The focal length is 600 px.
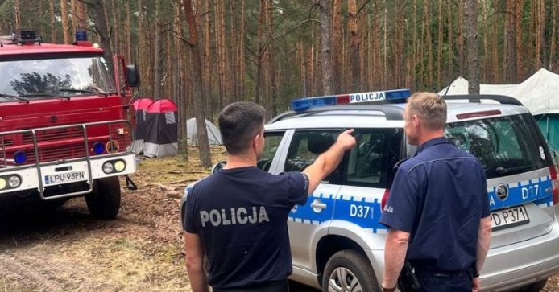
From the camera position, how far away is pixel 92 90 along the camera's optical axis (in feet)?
29.5

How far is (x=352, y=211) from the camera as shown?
15.0 ft

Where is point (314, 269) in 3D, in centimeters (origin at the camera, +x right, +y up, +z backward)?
(30, -107, -509)

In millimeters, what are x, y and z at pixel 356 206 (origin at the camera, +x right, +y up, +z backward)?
(589, -463, -4547)

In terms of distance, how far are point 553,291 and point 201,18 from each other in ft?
84.0

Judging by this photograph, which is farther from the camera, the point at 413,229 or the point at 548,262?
the point at 548,262

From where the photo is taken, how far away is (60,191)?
876 cm

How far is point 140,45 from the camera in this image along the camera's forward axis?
36.5 meters

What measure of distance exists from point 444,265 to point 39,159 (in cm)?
669

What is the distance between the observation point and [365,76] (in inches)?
1675

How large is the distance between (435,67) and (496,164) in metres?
43.4

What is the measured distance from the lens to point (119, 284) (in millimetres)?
6712

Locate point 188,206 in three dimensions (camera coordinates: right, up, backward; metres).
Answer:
(-0.40, -0.27, -2.64)

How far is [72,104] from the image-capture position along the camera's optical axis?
341 inches

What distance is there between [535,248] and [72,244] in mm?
6470

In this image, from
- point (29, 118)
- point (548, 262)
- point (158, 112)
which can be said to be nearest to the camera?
point (548, 262)

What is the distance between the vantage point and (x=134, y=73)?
9.25 m

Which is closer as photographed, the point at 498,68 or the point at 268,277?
the point at 268,277

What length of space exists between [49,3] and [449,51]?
82.2ft

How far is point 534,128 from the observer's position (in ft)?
15.6

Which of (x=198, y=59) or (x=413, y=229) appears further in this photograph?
(x=198, y=59)

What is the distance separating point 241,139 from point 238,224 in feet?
1.24

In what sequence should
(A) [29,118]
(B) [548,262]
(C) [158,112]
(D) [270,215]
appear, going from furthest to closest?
(C) [158,112] → (A) [29,118] → (B) [548,262] → (D) [270,215]
